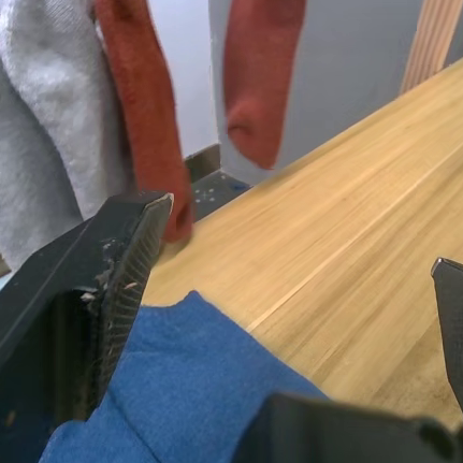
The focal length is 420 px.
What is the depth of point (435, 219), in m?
0.31
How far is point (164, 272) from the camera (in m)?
0.29
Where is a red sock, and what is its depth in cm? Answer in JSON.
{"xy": [269, 4], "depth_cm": 26.4}
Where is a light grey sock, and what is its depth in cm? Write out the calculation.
Pixel: (51, 47)
Edge pixels: (23, 98), (111, 76)
Size in pixels = sqrt((111 - 23)^2 + (98 - 76)^2) = 91 px
Actual size ≈ 4.2 cm
Distance from the camera = focal length * actual size / size in pixels = 420 * 4.2 / 91 = 19.4 cm
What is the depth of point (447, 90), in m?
0.47
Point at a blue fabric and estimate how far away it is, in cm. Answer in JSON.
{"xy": [191, 380], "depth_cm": 22.2}
